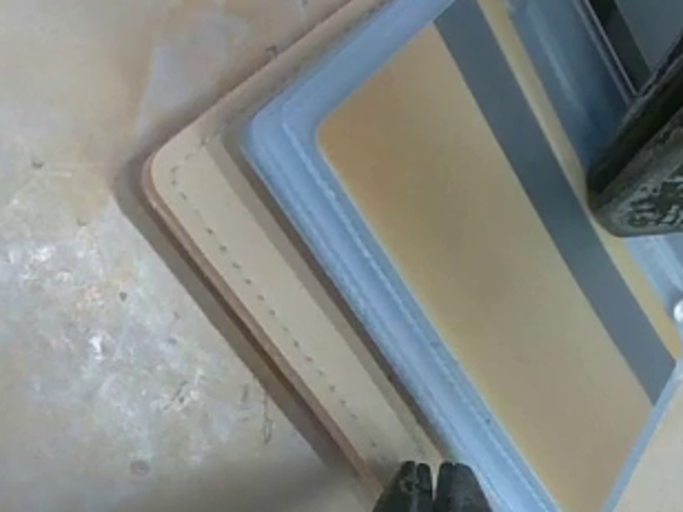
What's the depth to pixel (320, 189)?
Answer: About 14.1 centimeters
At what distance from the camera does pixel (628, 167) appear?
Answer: About 16.5 centimeters
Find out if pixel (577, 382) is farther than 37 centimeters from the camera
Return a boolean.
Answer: False
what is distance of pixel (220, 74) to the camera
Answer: About 14.9 centimeters
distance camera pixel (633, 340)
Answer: About 17.9 centimeters
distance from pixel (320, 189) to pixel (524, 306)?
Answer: About 4.4 centimeters
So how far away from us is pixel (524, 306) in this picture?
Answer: About 16.2 centimeters
